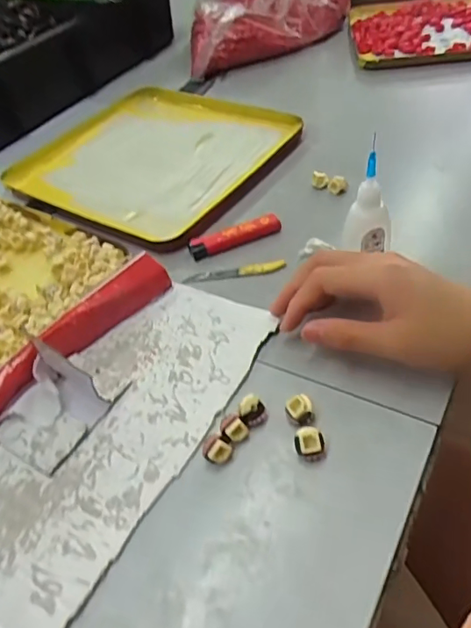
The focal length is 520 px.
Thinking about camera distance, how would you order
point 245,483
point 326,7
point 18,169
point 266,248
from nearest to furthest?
point 245,483, point 266,248, point 18,169, point 326,7

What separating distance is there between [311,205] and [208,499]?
11.60 inches

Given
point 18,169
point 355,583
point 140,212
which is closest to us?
point 355,583

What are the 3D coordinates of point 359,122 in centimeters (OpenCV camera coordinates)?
(17.0, -26.3, 71.8)

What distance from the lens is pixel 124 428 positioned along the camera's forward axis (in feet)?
1.05

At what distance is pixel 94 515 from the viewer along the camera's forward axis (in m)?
0.28

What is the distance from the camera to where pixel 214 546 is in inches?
10.51

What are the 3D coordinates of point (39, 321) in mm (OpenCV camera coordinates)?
(-143, 5, 379)

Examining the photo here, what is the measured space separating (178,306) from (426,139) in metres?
0.53

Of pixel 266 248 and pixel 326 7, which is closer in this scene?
pixel 266 248

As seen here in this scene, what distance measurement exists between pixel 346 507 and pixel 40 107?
2.001 ft

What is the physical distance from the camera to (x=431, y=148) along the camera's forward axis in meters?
0.77

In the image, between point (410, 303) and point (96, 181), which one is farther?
point (96, 181)

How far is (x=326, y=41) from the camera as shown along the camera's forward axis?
0.72 meters

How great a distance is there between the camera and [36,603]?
25.2 centimetres

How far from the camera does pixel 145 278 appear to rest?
0.39 meters

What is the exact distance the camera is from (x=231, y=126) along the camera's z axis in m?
0.57

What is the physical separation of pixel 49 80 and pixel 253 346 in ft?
1.61

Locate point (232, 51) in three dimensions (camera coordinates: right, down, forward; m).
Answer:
(-0.003, -0.332, 0.660)

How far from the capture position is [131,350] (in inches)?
14.35

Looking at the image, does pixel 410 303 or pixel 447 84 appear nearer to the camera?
pixel 410 303

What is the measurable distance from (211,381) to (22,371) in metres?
0.12
